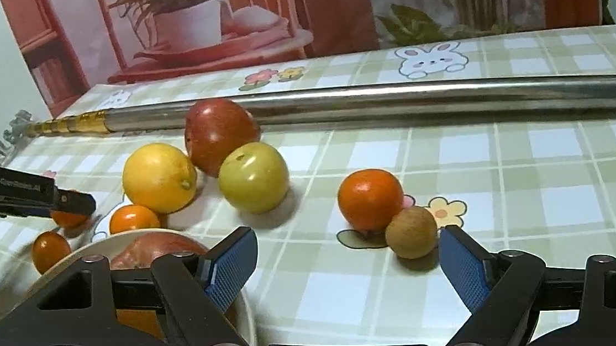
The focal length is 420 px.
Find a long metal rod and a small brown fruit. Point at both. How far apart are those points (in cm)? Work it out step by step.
Long metal rod: pixel (540, 97), depth ~ 28.3 cm
Small brown fruit: pixel (411, 234), depth ~ 20.7 cm
Offset in the image plane ~ 13.5 cm
Depth offset = 28.3 - 20.7 = 7.6 cm
Total distance = sqrt(offset in the image plane**2 + depth offset**2) = sqrt(13.5**2 + 7.6**2) = 15.5 cm
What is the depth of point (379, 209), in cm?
22.7
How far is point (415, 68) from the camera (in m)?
0.410
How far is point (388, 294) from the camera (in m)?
0.202
